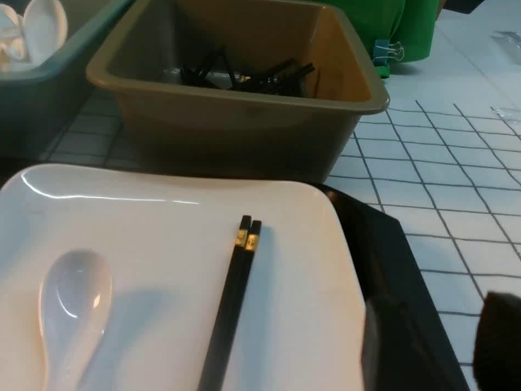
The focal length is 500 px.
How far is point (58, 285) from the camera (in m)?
0.286
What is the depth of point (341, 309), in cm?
30.4
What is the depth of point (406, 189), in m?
0.457
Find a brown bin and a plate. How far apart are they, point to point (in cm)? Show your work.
Brown bin: at (214, 132), depth ≈ 39.4 cm
Plate: at (155, 222), depth ≈ 35.8 cm
Offset across the image ≈ 7.9 cm
Depth offset = 39.4 − 35.8 = 3.6 cm
Total distance = √(offset across the image² + depth offset²) = √(7.9² + 3.6²) = 8.7 cm
